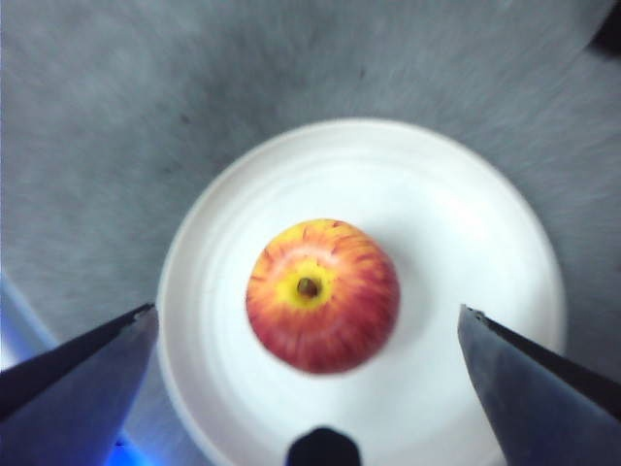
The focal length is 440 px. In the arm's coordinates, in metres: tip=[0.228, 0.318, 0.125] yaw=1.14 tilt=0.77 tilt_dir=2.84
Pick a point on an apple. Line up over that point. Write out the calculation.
Apple: pixel (322, 292)
Where the gripper would land: (340, 359)
Gap right in the image ≈ -0.003 m
Gap up in the image ≈ 0.018 m
Image right, in the arm's axes = (cos(yaw), sin(yaw)) = (cos(1.14), sin(1.14)) = (0.418, 0.909)
Image up, in the arm's axes = (-sin(yaw), cos(yaw)) = (-0.909, 0.418)
Move = gap right × image right + gap up × image up = -0.003 × (0.418, 0.909) + 0.018 × (-0.909, 0.418) = (-0.018, 0.005) m
New position = tip + move = (0.228, 0.318) + (-0.018, 0.005) = (0.210, 0.323) m
Distance to move = √((-0.018)² + 0.005²) = 0.019 m
Lined up already (within 0.02 m)? 0.019 < 0.02, so yes
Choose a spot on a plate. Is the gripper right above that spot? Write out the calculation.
Plate: pixel (466, 223)
Where the gripper would land: (340, 359)
Gap right in the image ≈ 0.071 m
Gap up in the image ≈ 0.070 m
Image right, in the arm's axes = (cos(yaw), sin(yaw)) = (cos(1.14), sin(1.14)) = (0.418, 0.909)
Image up, in the arm's axes = (-sin(yaw), cos(yaw)) = (-0.909, 0.418)
Move = gap right × image right + gap up × image up = 0.071 × (0.418, 0.909) + 0.070 × (-0.909, 0.418) = (-0.034, 0.094) m
New position = tip + move = (0.228, 0.318) + (-0.034, 0.094) = (0.194, 0.412) m
Distance to move = √((-0.034)² + 0.094²) = 0.100 m
Lined up (within 0.02 m)? 0.100 ≥ 0.02, so no
